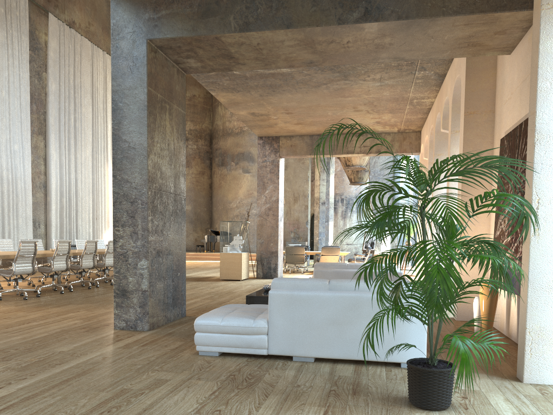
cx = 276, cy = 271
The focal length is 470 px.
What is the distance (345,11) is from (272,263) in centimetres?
857

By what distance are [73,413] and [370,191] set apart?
7.81 feet

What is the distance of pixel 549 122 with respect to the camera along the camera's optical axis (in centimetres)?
346

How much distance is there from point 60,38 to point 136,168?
47.9ft

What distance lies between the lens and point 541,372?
11.7ft

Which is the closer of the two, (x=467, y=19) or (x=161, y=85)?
(x=467, y=19)

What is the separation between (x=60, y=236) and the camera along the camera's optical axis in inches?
670

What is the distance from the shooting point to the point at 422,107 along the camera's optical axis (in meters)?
9.89

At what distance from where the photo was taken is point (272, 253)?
42.6 feet

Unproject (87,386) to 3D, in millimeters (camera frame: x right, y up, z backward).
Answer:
(-1355, -822, -3398)

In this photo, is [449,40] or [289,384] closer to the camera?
[289,384]

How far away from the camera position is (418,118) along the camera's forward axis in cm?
1071

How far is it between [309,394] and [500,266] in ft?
5.39

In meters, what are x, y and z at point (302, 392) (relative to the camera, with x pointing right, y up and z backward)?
(0.18, -0.85, -3.32)

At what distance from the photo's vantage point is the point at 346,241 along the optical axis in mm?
25836

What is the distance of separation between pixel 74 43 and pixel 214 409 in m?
18.6

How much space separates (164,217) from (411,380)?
12.4ft

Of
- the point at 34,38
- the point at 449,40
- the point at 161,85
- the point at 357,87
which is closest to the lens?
the point at 449,40

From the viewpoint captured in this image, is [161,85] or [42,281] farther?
[42,281]

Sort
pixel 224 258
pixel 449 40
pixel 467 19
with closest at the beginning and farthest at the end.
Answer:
pixel 467 19 → pixel 449 40 → pixel 224 258

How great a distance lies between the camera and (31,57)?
15.5 m

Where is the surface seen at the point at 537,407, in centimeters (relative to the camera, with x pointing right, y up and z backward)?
(169, -88, -307)

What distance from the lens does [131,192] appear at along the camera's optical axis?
17.7 ft
